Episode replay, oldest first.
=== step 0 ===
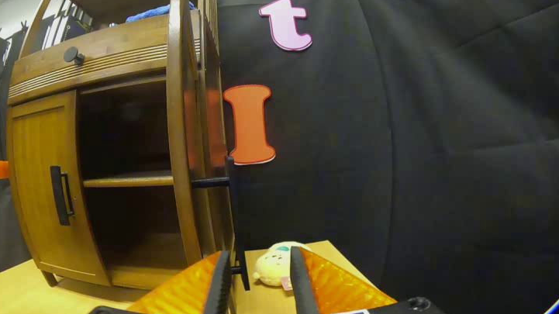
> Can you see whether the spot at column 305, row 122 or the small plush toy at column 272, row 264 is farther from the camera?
the spot at column 305, row 122
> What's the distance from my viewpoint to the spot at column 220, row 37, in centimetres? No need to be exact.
86 centimeters
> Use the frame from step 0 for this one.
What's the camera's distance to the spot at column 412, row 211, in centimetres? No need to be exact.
83 centimeters
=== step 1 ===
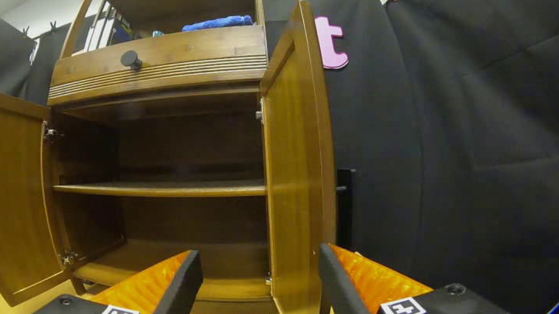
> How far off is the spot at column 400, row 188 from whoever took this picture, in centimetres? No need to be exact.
94 centimeters
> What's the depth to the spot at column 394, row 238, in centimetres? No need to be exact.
93 centimeters
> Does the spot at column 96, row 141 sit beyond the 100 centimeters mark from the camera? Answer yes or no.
no
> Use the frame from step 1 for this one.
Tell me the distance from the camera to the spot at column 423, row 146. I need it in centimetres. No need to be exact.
92 centimeters
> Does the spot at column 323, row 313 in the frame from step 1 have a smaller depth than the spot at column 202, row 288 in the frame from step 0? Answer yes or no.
no
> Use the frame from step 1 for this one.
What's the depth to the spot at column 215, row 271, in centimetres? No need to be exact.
59 centimeters
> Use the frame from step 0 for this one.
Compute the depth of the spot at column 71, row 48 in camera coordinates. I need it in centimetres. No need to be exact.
33 centimeters
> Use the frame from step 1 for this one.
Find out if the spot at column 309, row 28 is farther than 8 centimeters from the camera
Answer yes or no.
yes
